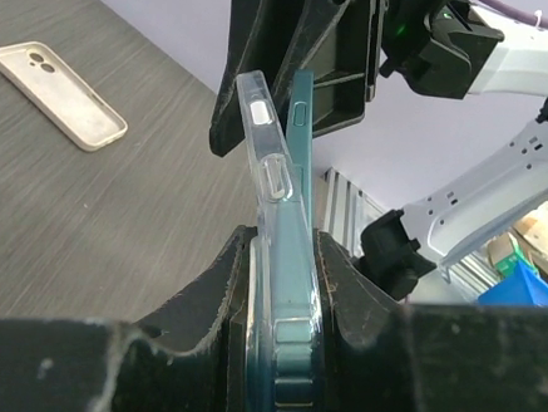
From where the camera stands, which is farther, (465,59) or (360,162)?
(360,162)

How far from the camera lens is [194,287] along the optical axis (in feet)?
0.323

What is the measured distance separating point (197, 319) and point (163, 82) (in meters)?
0.691

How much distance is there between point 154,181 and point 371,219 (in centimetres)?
44.9

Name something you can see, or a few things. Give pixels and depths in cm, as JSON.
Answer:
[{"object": "phone case", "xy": [268, 156], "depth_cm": 13.0}]

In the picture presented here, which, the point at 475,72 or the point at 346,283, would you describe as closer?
the point at 346,283

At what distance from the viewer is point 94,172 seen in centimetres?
52.8

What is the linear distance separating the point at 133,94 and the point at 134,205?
0.635 feet

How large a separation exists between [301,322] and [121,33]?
0.742 meters

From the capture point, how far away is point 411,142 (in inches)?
33.98

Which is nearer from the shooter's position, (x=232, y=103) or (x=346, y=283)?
(x=346, y=283)

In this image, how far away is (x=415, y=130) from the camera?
84.7 centimetres

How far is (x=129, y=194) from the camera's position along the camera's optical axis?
54.3cm

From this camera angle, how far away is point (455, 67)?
335 millimetres

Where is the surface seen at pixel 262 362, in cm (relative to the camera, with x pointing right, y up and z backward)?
(-0.2, -2.5, -8.1)

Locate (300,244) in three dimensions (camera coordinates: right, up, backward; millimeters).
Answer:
(5, -8, -100)

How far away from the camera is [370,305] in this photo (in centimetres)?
8.7

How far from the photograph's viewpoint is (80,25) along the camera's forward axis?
0.674m
